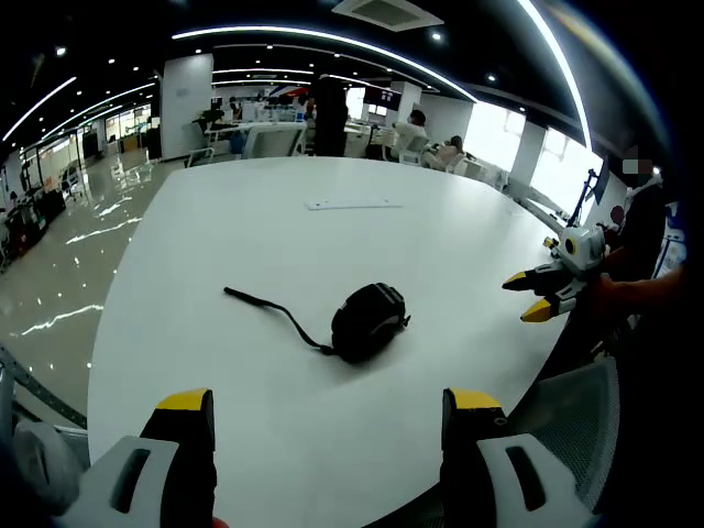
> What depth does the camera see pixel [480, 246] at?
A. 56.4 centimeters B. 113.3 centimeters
A
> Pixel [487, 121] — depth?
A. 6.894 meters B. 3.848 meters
B
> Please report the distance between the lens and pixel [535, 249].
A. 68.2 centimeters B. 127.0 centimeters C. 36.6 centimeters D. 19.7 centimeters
A
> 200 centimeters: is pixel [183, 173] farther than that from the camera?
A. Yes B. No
B
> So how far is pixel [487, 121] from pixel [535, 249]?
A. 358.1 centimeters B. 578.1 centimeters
B
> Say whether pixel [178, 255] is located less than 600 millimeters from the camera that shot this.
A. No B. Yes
B
